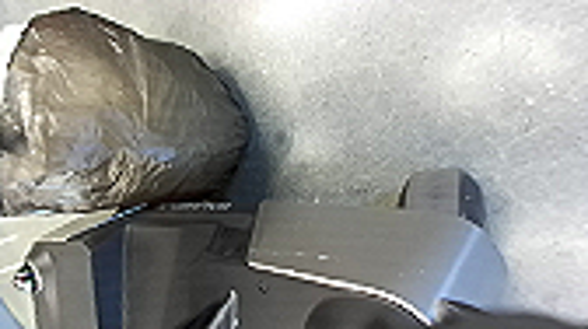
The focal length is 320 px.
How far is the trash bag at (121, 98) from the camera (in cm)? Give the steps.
Actual span ~ 22.5 cm
Endpoints: (118, 27), (126, 206)
Apparent span = sqrt((126 - 118)**2 + (206 - 27)**2) = 179 px
Depth = focal length * actual span / apparent span = 320 * 22.5 / 179 = 40.2 cm
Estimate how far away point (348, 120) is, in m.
0.465
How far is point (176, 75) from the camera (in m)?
0.425
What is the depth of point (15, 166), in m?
0.371
